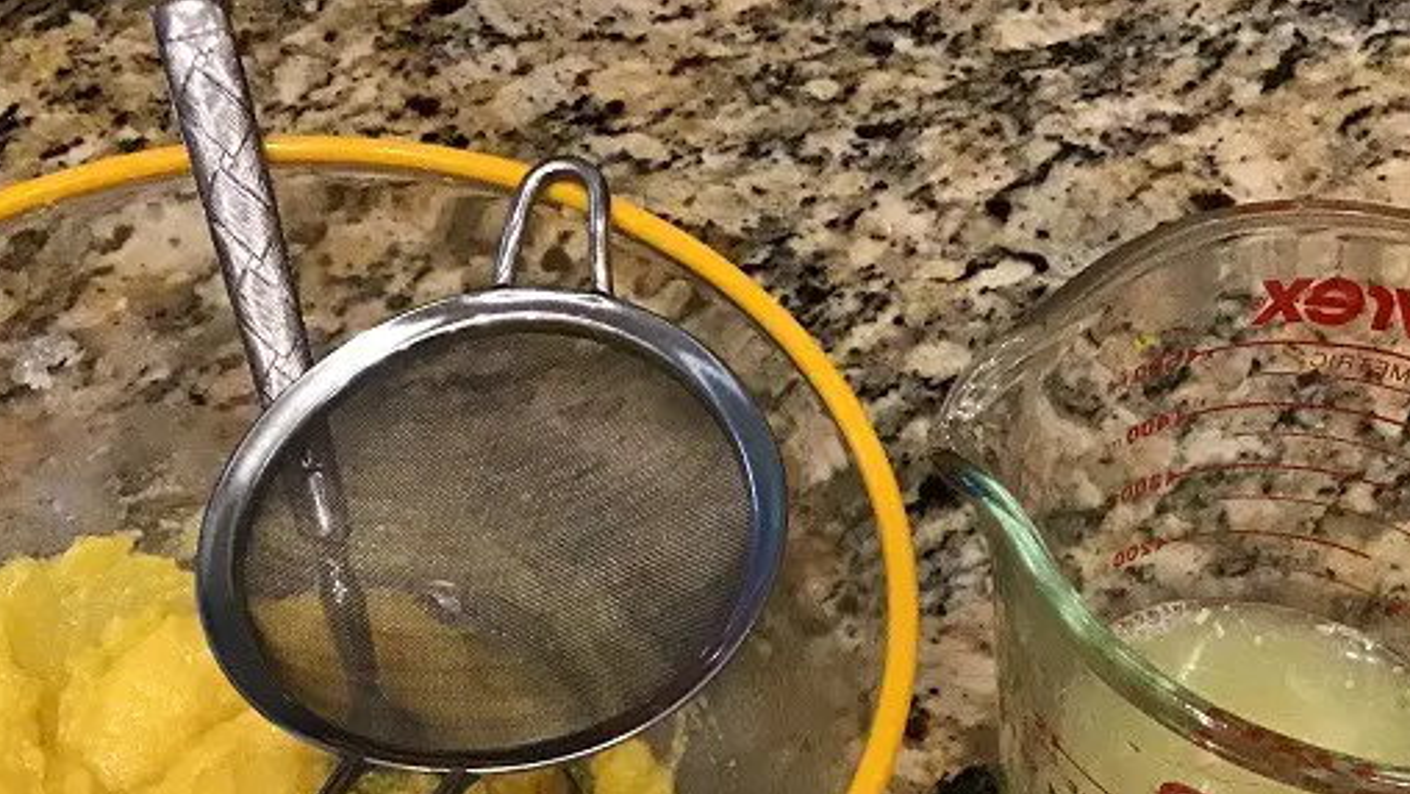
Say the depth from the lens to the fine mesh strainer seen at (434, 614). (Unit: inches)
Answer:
Somewhere near 19.3 inches.
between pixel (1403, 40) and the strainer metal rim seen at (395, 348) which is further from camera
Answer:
That would be pixel (1403, 40).
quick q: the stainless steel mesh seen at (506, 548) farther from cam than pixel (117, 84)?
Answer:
No.
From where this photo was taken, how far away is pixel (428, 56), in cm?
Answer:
Pixel (428, 56) sits about 61.4 centimeters away.
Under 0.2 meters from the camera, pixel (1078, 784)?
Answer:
No.
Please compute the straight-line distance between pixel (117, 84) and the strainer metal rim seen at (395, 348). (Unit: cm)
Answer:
Looks like 17.4 centimeters.
